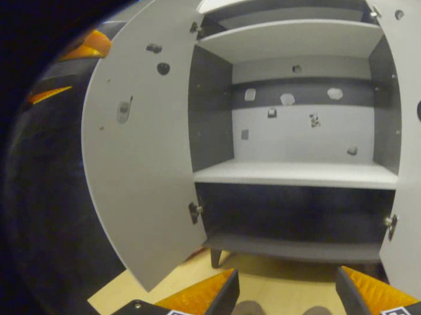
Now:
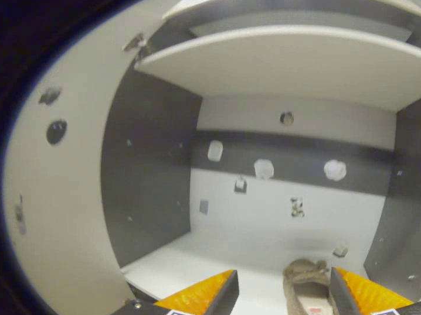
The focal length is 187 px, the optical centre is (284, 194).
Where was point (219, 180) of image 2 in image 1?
[255, 113]
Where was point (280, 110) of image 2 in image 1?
[291, 64]
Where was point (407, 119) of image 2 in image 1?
[372, 61]
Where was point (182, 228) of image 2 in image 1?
[229, 154]
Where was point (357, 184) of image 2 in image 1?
[352, 100]
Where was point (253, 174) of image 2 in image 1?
[280, 103]
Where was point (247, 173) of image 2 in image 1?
[275, 104]
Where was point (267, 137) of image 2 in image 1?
[286, 80]
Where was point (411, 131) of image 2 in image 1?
[376, 63]
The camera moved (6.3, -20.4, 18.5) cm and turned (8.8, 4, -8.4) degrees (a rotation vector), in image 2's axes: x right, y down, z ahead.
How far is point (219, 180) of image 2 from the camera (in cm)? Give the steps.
Match in image 1: (255, 113)
Lens distortion: too large to triangulate
Depth by eye ~ 45.0 cm
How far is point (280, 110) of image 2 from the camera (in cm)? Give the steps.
Match in image 1: (291, 64)
Lens distortion: too large to triangulate
Depth by eye ~ 39.7 cm
